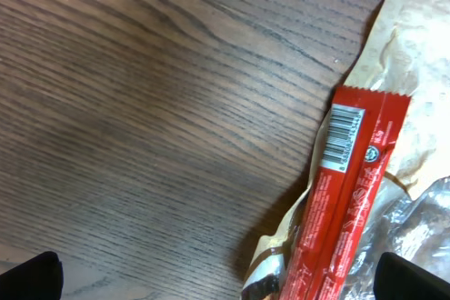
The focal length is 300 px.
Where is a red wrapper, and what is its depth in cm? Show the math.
Location: (368, 112)
Opposite edges: (309, 196), (366, 215)
Apparent size = √((366 - 309)² + (215 - 196)²) = 60 px
Physical size ≈ 2.8 cm
Distance from the camera = focal length × physical size / apparent size = 300 × 2.8 / 60 = 14.0 cm
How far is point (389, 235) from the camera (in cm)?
15.2
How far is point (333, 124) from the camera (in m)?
0.150
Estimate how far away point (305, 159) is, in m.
0.165
